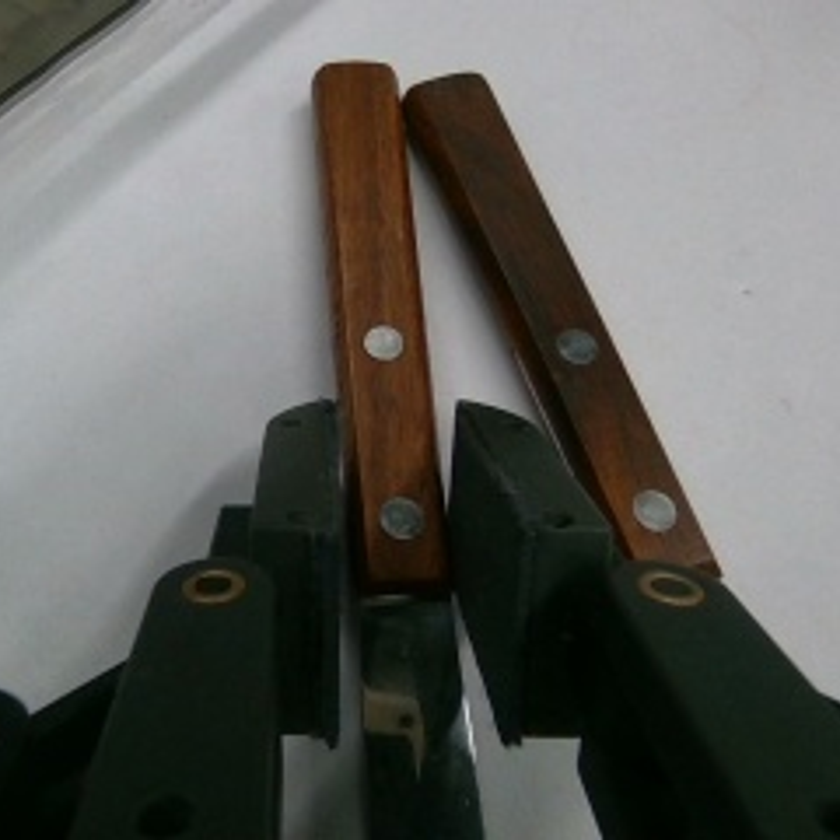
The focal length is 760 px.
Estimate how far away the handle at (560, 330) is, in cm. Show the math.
True size ≈ 1.3 cm
Edges: (517, 352), (596, 314)
Size in pixels = √((596 - 517)² + (352 - 314)²) = 88 px
Depth = focal length × true size / size in pixels = 760 × 1.3 / 88 = 11.2 cm
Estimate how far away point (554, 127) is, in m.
0.147
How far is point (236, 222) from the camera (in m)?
0.136
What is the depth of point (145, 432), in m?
0.119
